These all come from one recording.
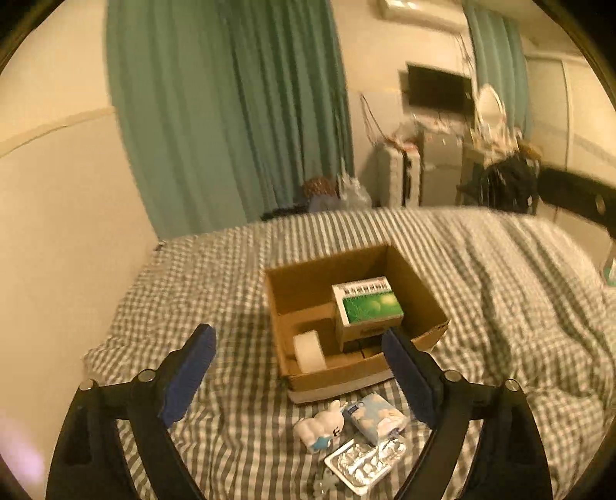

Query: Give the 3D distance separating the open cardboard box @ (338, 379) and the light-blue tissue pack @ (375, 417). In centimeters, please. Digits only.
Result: 8.0
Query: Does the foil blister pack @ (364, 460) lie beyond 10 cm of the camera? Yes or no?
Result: yes
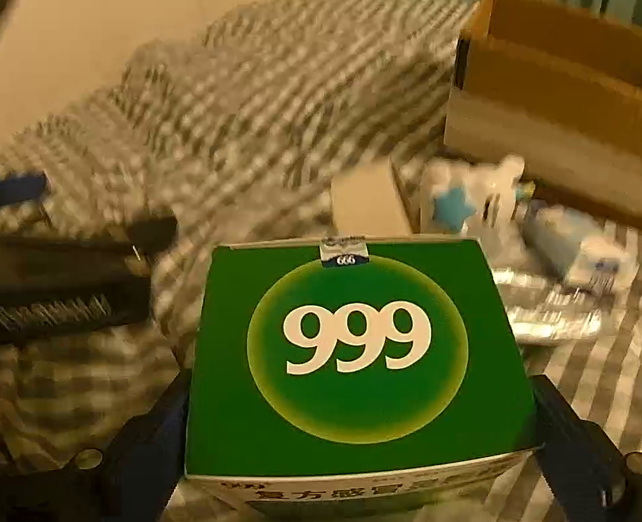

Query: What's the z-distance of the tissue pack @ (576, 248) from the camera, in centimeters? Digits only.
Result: 18.9
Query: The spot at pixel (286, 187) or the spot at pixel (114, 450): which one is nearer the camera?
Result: spot at pixel (114, 450)
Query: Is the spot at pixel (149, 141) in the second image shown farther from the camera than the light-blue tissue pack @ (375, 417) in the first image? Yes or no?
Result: yes
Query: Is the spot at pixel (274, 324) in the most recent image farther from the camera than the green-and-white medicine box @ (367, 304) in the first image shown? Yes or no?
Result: no
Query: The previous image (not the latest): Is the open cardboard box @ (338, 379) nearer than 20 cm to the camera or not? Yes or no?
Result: no
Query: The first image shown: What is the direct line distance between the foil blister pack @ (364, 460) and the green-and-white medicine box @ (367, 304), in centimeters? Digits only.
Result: 21.7
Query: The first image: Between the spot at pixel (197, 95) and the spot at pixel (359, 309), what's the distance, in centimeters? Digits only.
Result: 133.0
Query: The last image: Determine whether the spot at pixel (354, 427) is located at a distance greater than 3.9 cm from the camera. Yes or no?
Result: yes
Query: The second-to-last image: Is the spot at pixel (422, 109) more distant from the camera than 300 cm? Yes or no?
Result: no
